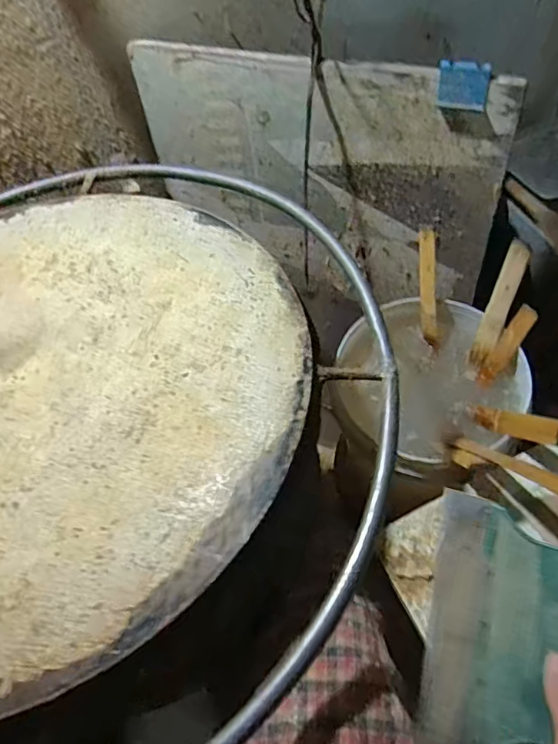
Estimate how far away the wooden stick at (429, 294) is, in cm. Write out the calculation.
Opposite edges: (426, 227), (429, 344)
Actual size: about 18.3 cm
Size in pixels = sqrt((429 - 426)^2 + (344 - 227)^2) = 117 px
Focal length: about 530 px
Depth = focal length * actual size / size in pixels = 530 * 18.3 / 117 = 82.9 cm
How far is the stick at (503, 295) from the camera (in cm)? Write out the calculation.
Opposite edges: (523, 244), (475, 367)
Actual size: about 20.0 cm
Size in pixels = sqrt((523 - 475)^2 + (367 - 244)^2) = 132 px
Depth = focal length * actual size / size in pixels = 530 * 20.0 / 132 = 80.3 cm
